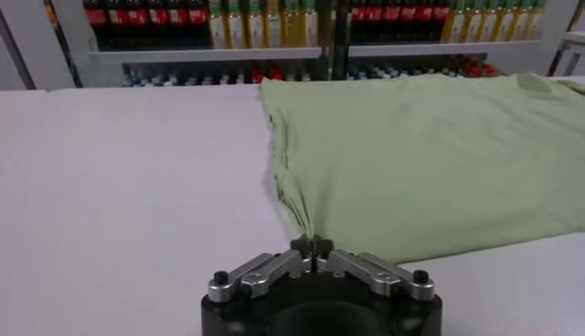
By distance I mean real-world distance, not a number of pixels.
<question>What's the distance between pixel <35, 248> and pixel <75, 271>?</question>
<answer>around 4.3cm</answer>
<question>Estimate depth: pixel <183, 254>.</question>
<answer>around 21.6cm</answer>
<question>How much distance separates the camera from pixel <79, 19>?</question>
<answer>around 108.0cm</answer>
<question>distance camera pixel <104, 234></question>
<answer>around 22.8cm</answer>
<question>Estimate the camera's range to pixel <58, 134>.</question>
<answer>around 34.6cm</answer>
